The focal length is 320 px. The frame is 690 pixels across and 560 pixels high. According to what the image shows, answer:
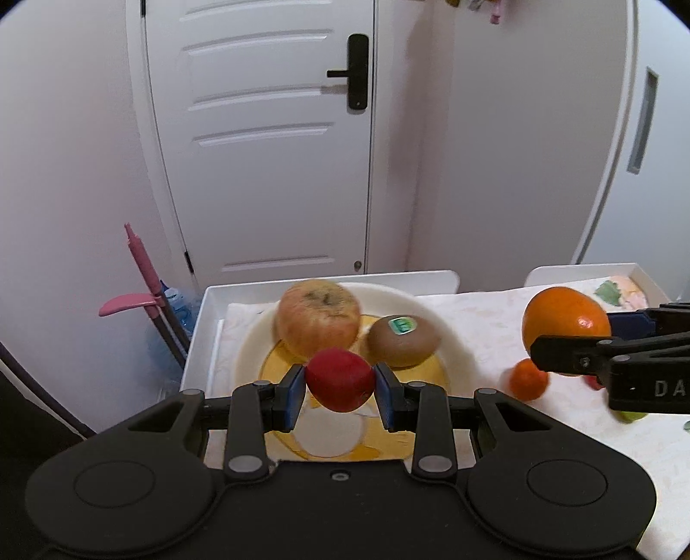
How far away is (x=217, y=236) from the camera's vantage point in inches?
47.94

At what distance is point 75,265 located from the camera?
0.587 m

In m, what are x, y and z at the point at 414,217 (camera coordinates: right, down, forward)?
(0.301, -0.333, 1.257)

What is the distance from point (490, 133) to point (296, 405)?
30.57 inches

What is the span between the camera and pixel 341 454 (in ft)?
0.715

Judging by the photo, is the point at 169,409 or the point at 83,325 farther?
the point at 83,325

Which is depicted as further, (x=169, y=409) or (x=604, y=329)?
(x=604, y=329)

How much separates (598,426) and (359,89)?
1.078m

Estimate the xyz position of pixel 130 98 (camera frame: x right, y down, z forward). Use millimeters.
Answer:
(-709, -673, 745)

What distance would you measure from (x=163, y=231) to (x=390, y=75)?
40.54 inches

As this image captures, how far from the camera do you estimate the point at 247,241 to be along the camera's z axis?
49.47 inches

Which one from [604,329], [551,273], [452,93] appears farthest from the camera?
[452,93]

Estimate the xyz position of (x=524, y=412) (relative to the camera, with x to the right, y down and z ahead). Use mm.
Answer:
(54, 34, 79)

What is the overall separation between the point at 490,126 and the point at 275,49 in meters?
0.703

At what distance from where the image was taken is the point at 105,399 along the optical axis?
660 mm

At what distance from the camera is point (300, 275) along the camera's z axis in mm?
1408

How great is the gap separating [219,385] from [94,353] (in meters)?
0.668

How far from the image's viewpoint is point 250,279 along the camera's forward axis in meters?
1.388

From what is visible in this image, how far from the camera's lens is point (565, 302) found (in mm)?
143

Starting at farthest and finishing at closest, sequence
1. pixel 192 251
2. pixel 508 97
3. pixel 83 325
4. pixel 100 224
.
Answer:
pixel 192 251 → pixel 100 224 → pixel 83 325 → pixel 508 97

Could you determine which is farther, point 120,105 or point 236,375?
point 120,105

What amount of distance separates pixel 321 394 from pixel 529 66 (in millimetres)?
691

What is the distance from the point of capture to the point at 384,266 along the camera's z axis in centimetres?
143.9
